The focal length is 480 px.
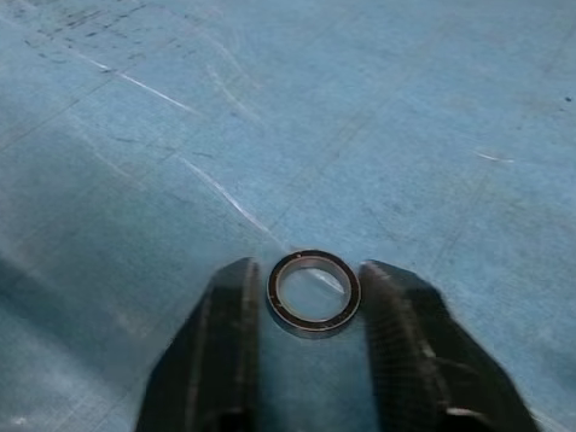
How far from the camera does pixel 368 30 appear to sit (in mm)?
188

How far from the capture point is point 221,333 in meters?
0.071

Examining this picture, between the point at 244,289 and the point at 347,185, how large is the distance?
2.22 inches

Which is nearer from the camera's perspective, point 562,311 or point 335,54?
point 562,311

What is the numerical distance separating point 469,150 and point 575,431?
0.259 feet

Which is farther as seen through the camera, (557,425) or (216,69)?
(216,69)

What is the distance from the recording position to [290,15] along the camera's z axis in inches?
7.60

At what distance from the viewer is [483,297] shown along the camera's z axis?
10.9cm

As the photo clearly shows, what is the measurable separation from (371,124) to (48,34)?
0.407 feet

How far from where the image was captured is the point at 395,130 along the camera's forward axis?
0.147 metres

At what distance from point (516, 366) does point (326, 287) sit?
0.134 ft

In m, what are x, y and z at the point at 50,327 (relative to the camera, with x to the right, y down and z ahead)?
(-0.050, 0.023, 0.096)

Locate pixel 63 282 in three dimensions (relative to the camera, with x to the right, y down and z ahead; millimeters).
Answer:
(-50, 15, 103)

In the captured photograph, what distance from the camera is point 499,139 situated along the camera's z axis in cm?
14.7

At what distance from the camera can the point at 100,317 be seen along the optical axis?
99 millimetres

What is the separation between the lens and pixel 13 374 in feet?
0.291

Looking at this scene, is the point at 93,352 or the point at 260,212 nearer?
the point at 93,352
